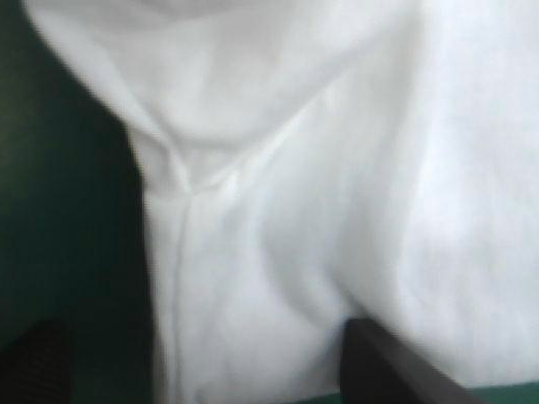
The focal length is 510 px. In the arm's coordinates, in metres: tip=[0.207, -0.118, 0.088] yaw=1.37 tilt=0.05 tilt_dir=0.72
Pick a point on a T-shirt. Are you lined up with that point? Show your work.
T-shirt: pixel (336, 152)
Going straight down, the gripper lands at: (211, 355)
Gap right in the picture ~ 0.028 m
Gap up in the picture ~ 0.047 m
Picture right, in the arm's axes = (cos(yaw), sin(yaw)) = (cos(1.37), sin(1.37)) = (0.199, 0.980)
Picture up, in the arm's axes = (-sin(yaw), cos(yaw)) = (-0.980, 0.199)
Move = gap right * picture right + gap up * picture up = 0.028 * (0.199, 0.980) + 0.047 * (-0.980, 0.199) = (-0.040, 0.037) m
Target = tip + move = (0.207, -0.118) + (-0.040, 0.037) = (0.167, -0.081) m
Distance to move = sqrt((-0.040)**2 + 0.037**2) = 0.054 m
Lined up (within 0.02 m)? 0.054 >= 0.02, so no
